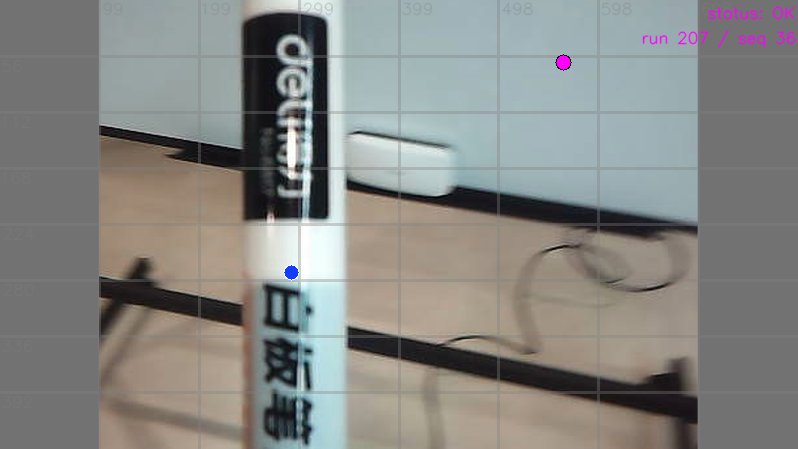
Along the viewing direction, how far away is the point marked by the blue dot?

approx. 0.08 m

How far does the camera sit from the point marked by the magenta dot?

approx. 0.60 m

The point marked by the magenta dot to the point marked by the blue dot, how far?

approx. 0.57 m

